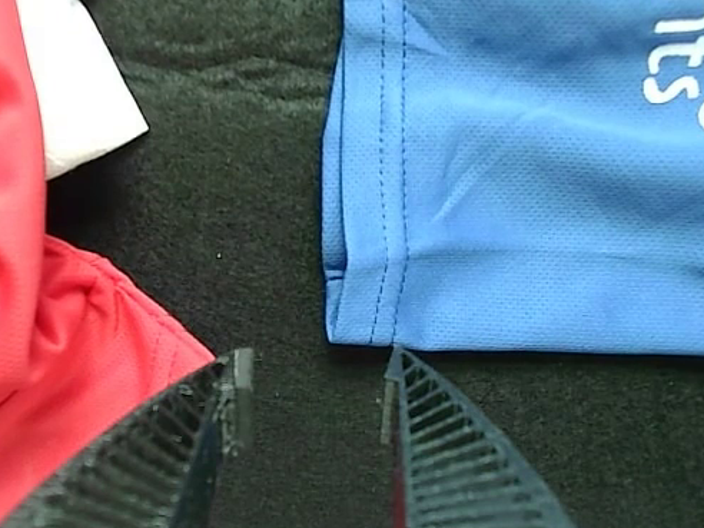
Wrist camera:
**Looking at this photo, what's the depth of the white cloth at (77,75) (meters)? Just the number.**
0.161

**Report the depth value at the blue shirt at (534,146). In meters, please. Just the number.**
0.182

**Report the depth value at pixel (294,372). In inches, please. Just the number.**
7.2

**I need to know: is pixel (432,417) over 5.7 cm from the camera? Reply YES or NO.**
YES

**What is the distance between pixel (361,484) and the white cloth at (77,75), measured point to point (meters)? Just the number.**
0.134

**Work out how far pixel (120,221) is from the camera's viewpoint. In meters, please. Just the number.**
0.179

